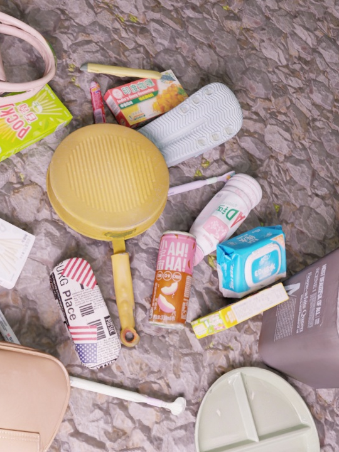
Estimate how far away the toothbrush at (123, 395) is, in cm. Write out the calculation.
Opposite edges: (70, 385), (185, 407)
Actual size parallel to the image plane ≈ 17.0 cm
Apparent size = √((185 - 70)² + (407 - 385)²) = 117 px
Focal length ≈ 580 px
Distance from the camera = focal length × actual size / apparent size = 580 × 17.0 / 117 = 84.3 cm
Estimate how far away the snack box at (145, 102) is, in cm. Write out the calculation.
Opposite edges: (112, 114), (178, 80)
Actual size parallel to the image plane ≈ 13.4 cm
Apparent size = √((178 - 112)² + (114 - 80)²) = 74 px
Distance from the camera = focal length × actual size / apparent size = 580 × 13.4 / 74 = 105.0 cm
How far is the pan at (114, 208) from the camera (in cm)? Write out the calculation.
Opposite edges: (48, 164), (138, 342)
Actual size parallel to the image plane ≈ 31.1 cm
Apparent size = √((138 - 48)² + (342 - 164)²) = 199 px
Distance from the camera = focal length × actual size / apparent size = 580 × 31.1 / 199 = 90.6 cm
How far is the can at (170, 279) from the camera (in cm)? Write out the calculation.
Opposite edges: (179, 231), (166, 327)
Actual size parallel to the image plane ≈ 15.1 cm
Apparent size = √((179 - 166)² + (327 - 231)²) = 97 px
Distance from the camera = focal length × actual size / apparent size = 580 × 15.1 / 97 = 90.3 cm
